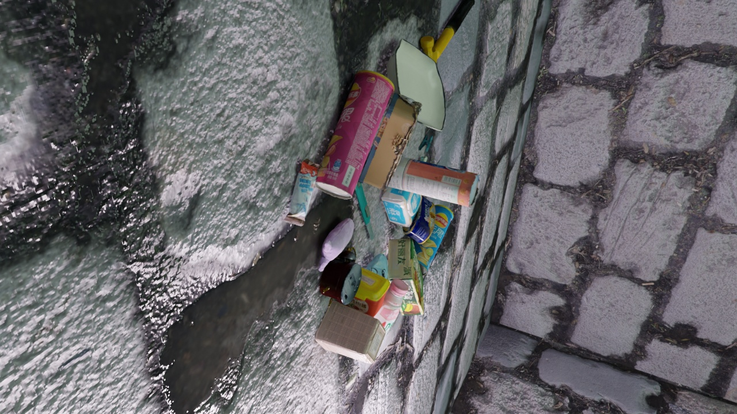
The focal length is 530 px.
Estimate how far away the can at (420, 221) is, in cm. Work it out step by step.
Opposite edges: (432, 202), (411, 238)
Actual span across the line of sight ≈ 10.3 cm
Apparent span = √((432 - 411)² + (238 - 202)²) = 42 px
Depth = focal length · actual span / apparent span = 530 · 10.3 / 42 = 130.0 cm
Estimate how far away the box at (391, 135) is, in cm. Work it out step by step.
Opposite edges: (406, 101), (371, 185)
Actual span across the line of sight ≈ 17.0 cm
Apparent span = √((406 - 371)² + (185 - 101)²) = 91 px
Depth = focal length · actual span / apparent span = 530 · 17.0 / 91 = 99.0 cm
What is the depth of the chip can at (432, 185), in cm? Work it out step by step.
Opposite edges: (394, 171), (477, 191)
Actual span across the line of sight ≈ 17.2 cm
Apparent span = √((477 - 394)² + (191 - 171)²) = 85 px
Depth = focal length · actual span / apparent span = 530 · 17.2 / 85 = 107.2 cm
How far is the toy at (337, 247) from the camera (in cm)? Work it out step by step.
Opposite edges: (354, 223), (318, 268)
Actual span across the line of sight ≈ 10.8 cm
Apparent span = √((354 - 318)² + (268 - 223)²) = 58 px
Depth = focal length · actual span / apparent span = 530 · 10.8 / 58 = 98.7 cm
